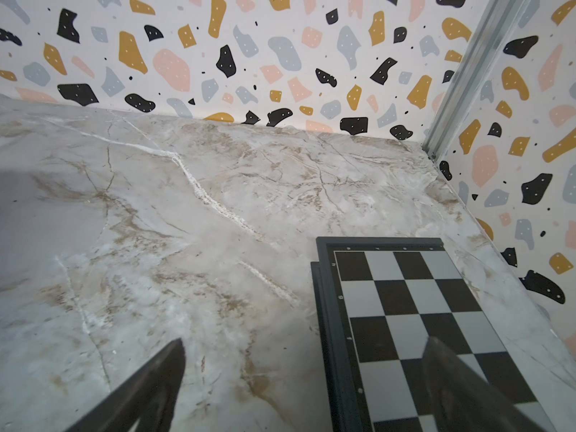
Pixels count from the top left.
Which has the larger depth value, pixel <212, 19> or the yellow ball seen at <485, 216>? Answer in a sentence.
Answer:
There isn't a yellow ball in this view.
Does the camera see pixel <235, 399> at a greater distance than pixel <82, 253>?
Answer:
no
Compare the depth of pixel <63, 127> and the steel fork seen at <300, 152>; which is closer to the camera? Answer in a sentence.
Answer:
This photo doesn't show any steel fork.
